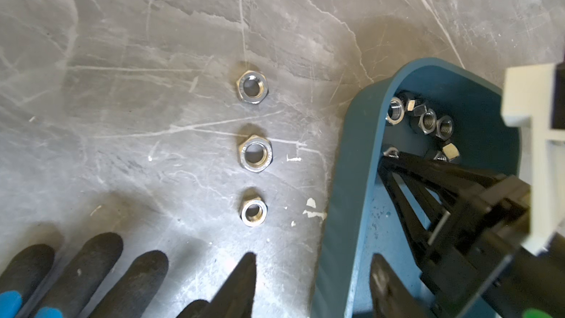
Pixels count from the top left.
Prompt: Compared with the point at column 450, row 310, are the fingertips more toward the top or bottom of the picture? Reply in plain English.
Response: The fingertips are nearer the top of the picture than the point at column 450, row 310.

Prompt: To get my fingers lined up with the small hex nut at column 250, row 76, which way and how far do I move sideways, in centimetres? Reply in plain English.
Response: The off-center distance of the small hex nut at column 250, row 76 from the gripper centerline is 4.1 cm left.

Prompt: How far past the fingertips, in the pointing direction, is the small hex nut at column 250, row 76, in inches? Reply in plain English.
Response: Moving straight along its axis, the tool tip reaches the level of the small hex nut at column 250, row 76 after 4.3 in.

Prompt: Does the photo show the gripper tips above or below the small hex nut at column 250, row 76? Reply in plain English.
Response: In the photo, the gripper tips are below the small hex nut at column 250, row 76.

